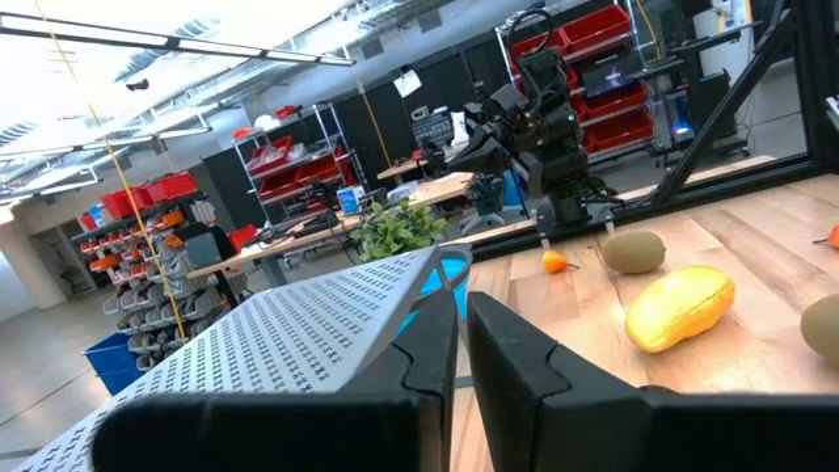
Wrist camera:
Q1. how wide would u say the yellow fruit at 679,306 is
Report lengths in cm. Reply in plain English.
A1. 5.6 centimetres wide.

Q2. Let me know the depth of the yellow fruit at 679,306. Report lengths in cm. Reply in plain English.
A2. 37.9 centimetres or so.

Q3. How long is the yellow fruit at 679,306 (cm)? Reply in plain English.
A3. around 10.9 centimetres

